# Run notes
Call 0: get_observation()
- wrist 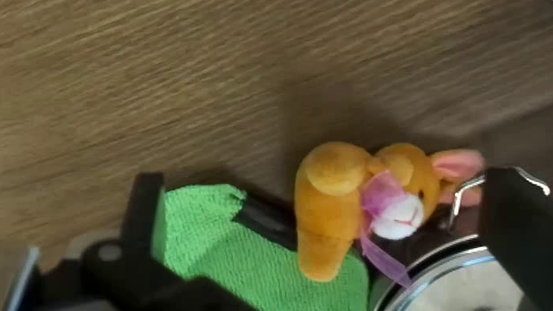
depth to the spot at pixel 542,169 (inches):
10.2
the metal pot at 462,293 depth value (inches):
8.9
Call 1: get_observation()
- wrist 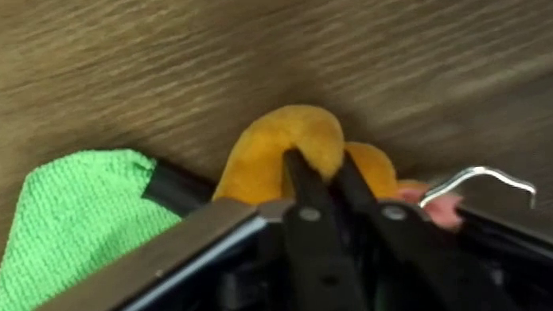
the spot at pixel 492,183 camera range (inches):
8.0
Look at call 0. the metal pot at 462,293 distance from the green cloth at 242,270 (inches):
3.6
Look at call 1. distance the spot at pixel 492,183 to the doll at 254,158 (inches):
3.4
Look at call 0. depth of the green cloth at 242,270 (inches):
10.3
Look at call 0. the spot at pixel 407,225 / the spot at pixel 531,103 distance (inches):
3.0
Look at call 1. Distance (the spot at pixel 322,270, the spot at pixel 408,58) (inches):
4.0
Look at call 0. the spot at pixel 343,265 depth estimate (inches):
10.3
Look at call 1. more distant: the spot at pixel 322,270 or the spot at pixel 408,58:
spot at pixel 408,58
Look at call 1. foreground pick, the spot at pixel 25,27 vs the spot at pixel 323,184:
spot at pixel 323,184
